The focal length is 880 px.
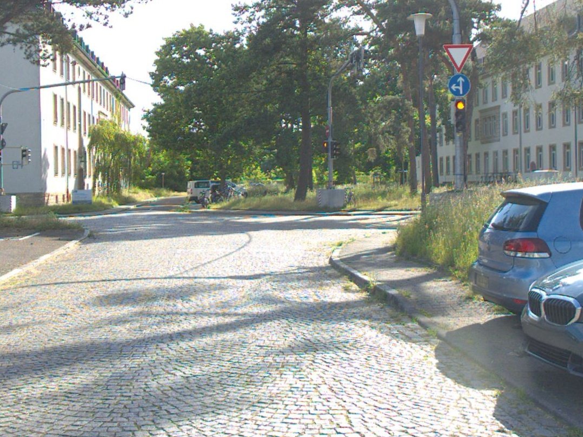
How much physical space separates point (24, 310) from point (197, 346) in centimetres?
373

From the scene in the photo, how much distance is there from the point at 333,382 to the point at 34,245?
17.3 metres

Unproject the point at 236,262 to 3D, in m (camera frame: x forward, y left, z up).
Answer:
(17.37, 1.09, -0.83)

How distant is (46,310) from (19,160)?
153ft

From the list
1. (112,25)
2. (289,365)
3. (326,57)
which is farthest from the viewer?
(326,57)

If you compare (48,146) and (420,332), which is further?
(48,146)

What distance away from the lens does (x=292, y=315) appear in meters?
10.5

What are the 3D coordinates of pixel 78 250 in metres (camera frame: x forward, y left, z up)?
(22.22, 5.46, -0.80)

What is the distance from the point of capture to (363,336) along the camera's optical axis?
9075mm

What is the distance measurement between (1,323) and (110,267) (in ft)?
21.7

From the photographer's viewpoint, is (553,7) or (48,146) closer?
(553,7)

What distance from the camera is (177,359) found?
25.2ft

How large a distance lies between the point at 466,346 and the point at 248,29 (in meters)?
46.3

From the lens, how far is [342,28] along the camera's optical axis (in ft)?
156

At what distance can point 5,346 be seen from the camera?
8542mm

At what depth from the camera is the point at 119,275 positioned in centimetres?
1503

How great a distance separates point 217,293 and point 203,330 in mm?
3219

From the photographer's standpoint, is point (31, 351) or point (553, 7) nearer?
point (31, 351)

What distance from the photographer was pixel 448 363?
7958mm

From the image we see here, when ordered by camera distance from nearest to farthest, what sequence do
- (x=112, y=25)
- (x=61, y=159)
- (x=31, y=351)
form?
(x=31, y=351) → (x=112, y=25) → (x=61, y=159)

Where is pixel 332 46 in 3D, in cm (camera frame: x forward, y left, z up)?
(4664, -215, 876)

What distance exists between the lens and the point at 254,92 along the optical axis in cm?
5264

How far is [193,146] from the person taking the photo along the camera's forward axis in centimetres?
6629
